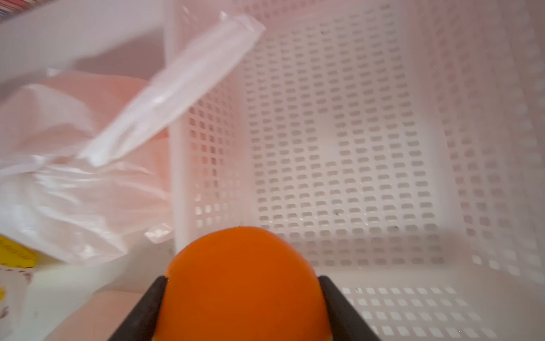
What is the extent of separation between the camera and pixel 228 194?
0.248 metres

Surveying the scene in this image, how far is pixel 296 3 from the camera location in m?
0.270

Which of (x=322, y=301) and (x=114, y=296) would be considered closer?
(x=322, y=301)

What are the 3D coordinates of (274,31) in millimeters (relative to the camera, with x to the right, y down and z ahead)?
(1, -165, 290)

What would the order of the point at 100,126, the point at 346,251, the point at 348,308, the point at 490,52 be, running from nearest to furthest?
the point at 348,308, the point at 100,126, the point at 490,52, the point at 346,251

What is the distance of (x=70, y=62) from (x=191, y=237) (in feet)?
1.248

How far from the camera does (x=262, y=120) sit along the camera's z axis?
284 millimetres

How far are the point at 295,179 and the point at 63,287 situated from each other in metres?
0.366

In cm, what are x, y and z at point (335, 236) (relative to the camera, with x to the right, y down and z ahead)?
(6.4, 6.5, 26.4)

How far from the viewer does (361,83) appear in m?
0.272

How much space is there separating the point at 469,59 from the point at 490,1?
0.038 meters

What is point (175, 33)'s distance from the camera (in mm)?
200

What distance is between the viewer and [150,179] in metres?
0.175

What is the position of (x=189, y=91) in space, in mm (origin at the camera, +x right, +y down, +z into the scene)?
(-57, -50, 151)

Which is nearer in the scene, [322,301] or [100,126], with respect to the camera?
[322,301]

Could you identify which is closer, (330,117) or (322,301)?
(322,301)

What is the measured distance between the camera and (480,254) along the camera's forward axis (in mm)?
227

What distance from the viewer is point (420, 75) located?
0.853ft

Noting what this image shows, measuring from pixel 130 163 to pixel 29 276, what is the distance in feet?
1.023

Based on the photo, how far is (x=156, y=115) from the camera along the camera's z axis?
5.93 inches

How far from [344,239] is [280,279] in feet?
0.629

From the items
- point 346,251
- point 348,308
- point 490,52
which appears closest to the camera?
point 348,308

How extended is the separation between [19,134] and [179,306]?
187 mm
